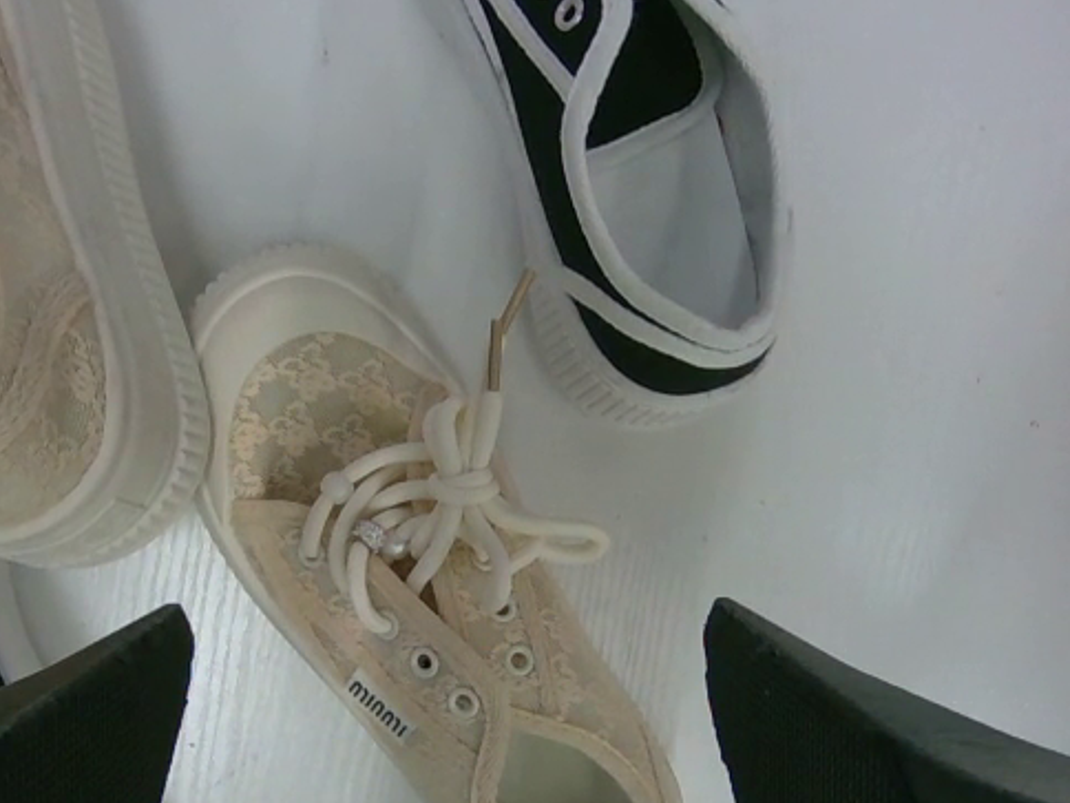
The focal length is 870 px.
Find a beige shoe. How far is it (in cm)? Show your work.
Location: (361, 514)
Opposite edges: (345, 702), (566, 522)
Apparent span = sqrt((566 - 345)^2 + (702 - 522)^2) = 285 px
Physical span ≈ 8.5 cm
Distance = focal length * physical span / apparent span = 870 * 8.5 / 285 = 25.9 cm
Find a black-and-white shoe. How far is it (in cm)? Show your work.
Location: (642, 138)
Opposite edges: (522, 210), (767, 128)
Apparent span = sqrt((767 - 522)^2 + (210 - 128)^2) = 258 px
Physical span ≈ 7.4 cm
Distance = focal length * physical span / apparent span = 870 * 7.4 / 258 = 25.0 cm
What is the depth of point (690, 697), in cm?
33.0
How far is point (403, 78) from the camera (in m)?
0.299
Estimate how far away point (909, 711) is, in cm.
9.5
